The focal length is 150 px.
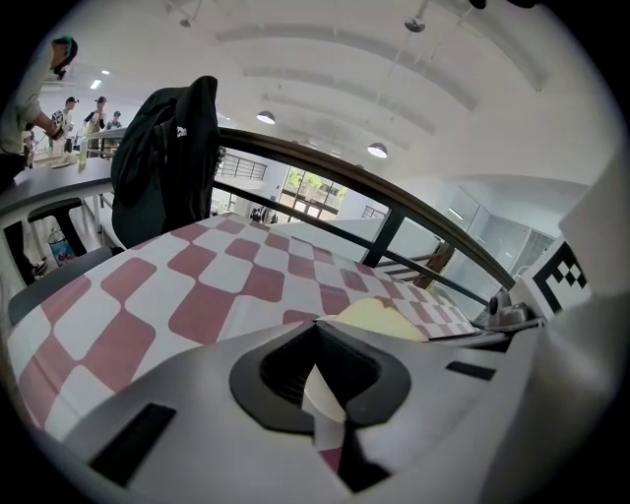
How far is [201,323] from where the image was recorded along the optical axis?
0.442 feet

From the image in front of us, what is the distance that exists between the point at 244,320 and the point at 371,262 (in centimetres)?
49.5

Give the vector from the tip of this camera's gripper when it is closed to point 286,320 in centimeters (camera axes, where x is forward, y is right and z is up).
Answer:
(8.0, -4.5, -4.2)

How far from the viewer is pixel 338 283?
0.321 m

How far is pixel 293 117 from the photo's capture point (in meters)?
3.944

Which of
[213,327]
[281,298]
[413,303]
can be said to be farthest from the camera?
[413,303]

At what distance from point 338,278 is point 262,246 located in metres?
0.191

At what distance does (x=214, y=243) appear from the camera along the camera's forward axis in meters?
0.269

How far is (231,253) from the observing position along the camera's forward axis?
0.268 m

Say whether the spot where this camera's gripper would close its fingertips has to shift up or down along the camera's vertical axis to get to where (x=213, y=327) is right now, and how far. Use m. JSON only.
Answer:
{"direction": "down", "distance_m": 0.034}

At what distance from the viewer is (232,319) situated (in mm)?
158

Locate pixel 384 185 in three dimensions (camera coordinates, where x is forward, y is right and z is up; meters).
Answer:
(0.436, 0.230, 0.214)

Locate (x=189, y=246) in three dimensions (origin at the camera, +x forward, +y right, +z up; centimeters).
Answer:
(22.9, -23.2, 0.8)

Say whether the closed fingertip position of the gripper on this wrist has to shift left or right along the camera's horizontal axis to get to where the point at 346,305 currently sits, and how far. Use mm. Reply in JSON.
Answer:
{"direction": "right", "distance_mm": 53}

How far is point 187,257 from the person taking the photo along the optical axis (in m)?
0.206

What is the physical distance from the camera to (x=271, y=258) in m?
0.307

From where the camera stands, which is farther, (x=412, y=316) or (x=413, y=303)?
(x=413, y=303)

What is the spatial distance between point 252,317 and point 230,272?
3.65 inches

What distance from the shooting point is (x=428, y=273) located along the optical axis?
55.5 centimetres

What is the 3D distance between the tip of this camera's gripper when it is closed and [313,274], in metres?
0.206

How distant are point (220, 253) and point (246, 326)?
16.0 cm

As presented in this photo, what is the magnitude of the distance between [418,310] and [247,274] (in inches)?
16.81

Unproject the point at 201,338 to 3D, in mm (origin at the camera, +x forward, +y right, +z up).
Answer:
(121, -120, -93)

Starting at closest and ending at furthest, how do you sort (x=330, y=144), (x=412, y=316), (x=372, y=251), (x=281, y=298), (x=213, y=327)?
(x=213, y=327) < (x=281, y=298) < (x=412, y=316) < (x=372, y=251) < (x=330, y=144)

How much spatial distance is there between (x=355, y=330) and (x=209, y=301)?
0.591 ft

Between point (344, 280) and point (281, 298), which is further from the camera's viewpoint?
point (344, 280)

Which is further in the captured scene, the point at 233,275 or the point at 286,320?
the point at 233,275
